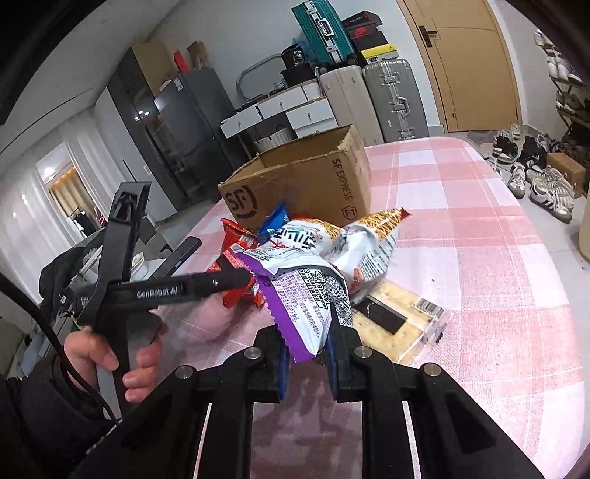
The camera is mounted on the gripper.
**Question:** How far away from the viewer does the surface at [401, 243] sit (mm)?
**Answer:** Approximately 237 mm.

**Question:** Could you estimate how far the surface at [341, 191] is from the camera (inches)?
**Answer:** Maybe 10.1 in.

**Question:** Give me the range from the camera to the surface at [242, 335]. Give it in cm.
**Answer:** Looks like 22.8 cm.

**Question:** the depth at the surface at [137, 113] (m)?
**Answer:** It's 1.757 m away.

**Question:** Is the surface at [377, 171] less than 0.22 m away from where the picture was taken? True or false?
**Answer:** False.

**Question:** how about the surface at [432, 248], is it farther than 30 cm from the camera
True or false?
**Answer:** False.

